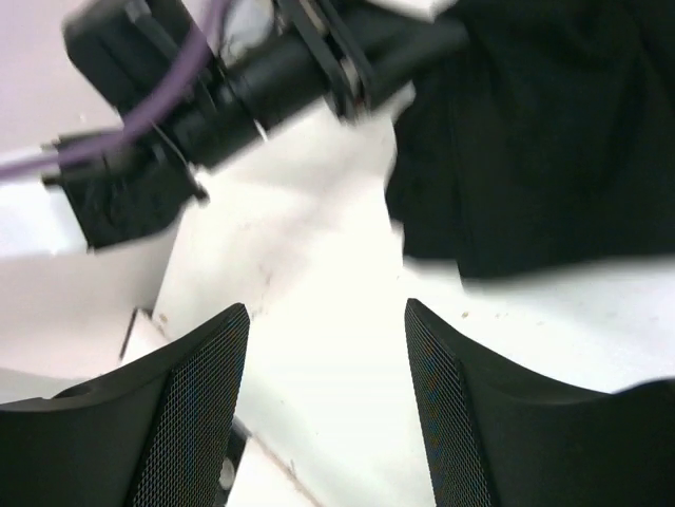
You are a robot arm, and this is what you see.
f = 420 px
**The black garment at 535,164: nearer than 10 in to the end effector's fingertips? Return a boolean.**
true

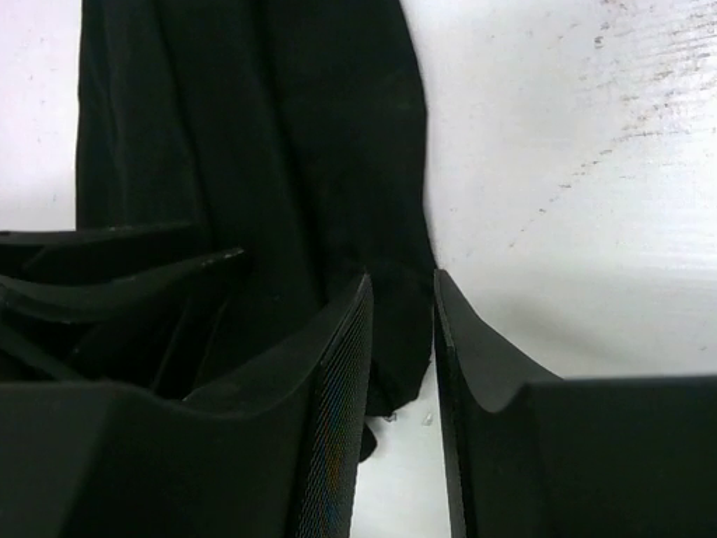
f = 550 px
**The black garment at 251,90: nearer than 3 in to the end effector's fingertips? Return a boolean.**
false

